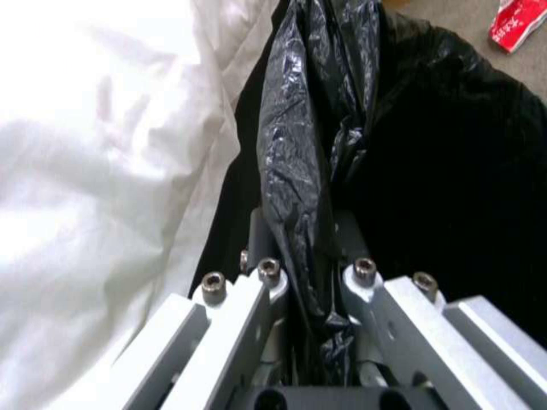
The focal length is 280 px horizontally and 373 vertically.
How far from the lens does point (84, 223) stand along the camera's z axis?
8.27 inches

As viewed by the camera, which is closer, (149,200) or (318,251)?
(318,251)

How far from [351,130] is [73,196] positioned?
0.20 m

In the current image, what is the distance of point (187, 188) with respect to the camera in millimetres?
293

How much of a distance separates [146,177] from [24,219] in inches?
3.56

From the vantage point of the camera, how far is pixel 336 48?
0.383ft

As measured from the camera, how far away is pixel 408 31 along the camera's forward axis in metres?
0.14

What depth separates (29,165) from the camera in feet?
0.61

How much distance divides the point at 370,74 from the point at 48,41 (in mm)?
238

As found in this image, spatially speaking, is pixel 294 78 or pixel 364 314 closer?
pixel 364 314

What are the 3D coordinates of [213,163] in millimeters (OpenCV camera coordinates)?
(-69, -36, 335)

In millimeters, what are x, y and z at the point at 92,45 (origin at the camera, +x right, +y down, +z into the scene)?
(-153, -101, 235)

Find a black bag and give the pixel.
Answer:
(456, 171)

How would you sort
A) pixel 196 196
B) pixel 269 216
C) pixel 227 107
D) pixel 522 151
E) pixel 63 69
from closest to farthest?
pixel 269 216 < pixel 522 151 < pixel 63 69 < pixel 196 196 < pixel 227 107

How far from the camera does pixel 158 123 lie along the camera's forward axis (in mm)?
270

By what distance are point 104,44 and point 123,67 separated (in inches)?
0.75

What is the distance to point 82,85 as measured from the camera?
0.730ft

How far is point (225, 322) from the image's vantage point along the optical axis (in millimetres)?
74
